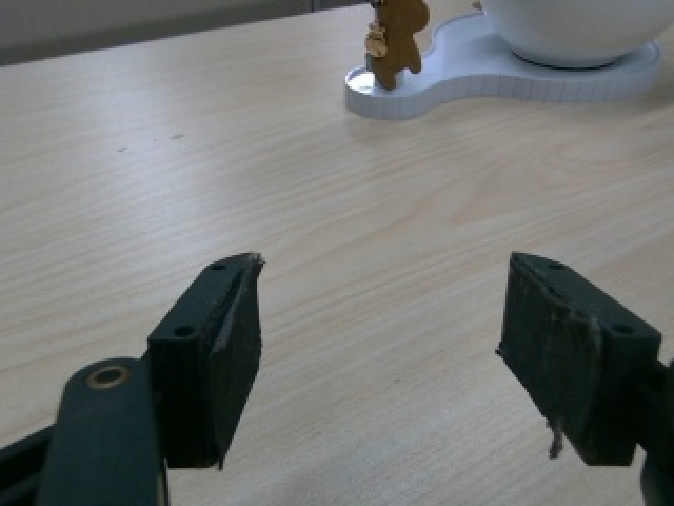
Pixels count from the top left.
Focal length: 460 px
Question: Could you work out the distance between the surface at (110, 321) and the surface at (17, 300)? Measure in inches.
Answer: In the real scene, the surface at (110, 321) and the surface at (17, 300) are separated by 1.7in, point to point.

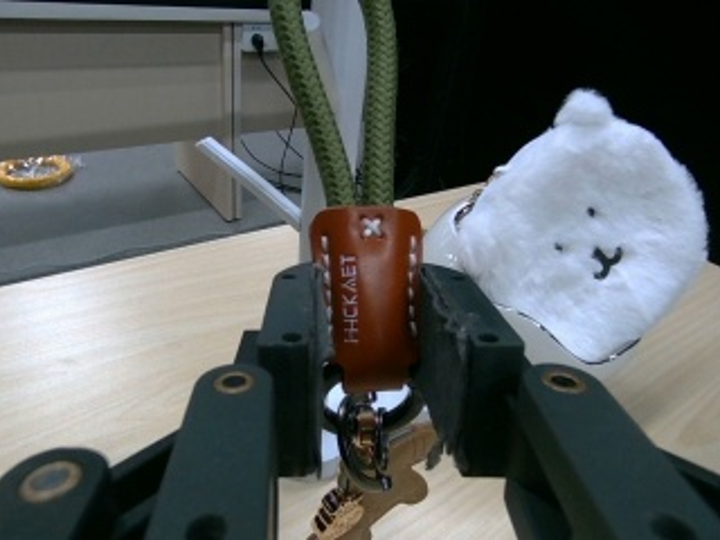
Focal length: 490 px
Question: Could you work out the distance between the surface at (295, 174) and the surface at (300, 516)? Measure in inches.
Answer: In the real scene, the surface at (295, 174) and the surface at (300, 516) are separated by 76.0in, point to point.

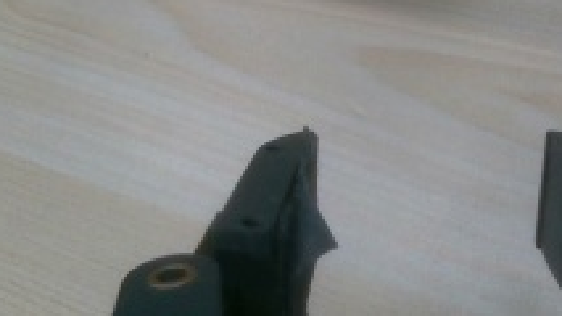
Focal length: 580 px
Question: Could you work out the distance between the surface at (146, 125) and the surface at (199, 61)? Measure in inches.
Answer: In the real scene, the surface at (146, 125) and the surface at (199, 61) are separated by 1.0in, point to point.

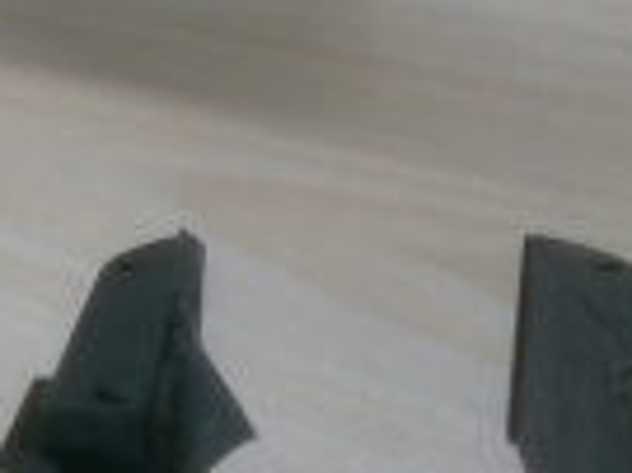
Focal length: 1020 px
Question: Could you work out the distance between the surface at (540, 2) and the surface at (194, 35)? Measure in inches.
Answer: In the real scene, the surface at (540, 2) and the surface at (194, 35) are separated by 2.7in, point to point.

